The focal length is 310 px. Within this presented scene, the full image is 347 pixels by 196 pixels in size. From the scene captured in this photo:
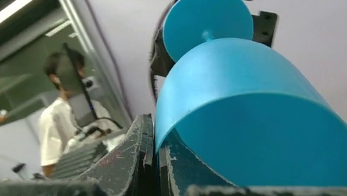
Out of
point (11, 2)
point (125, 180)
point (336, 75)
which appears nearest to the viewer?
point (125, 180)

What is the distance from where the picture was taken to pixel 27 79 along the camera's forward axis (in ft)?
12.64

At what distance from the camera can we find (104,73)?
87.6cm

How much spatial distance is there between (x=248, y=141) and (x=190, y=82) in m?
0.05

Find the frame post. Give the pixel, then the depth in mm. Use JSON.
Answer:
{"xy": [87, 42], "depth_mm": 868}

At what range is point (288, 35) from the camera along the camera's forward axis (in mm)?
754

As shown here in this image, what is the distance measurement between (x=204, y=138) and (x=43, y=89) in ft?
13.20

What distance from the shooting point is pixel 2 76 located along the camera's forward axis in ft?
12.89

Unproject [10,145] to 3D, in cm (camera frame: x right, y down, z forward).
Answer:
(-182.7, 53.7, 338.7)

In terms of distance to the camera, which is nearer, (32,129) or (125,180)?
(125,180)

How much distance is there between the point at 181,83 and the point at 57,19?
3909 mm

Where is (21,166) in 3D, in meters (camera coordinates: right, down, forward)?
(-1.688, 0.752, 3.379)

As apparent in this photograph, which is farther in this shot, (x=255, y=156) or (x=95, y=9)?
(x=95, y=9)

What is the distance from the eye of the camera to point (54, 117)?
1520mm

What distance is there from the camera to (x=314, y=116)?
133 mm

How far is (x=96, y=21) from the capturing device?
87.9cm

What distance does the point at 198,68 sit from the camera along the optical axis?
0.410 feet
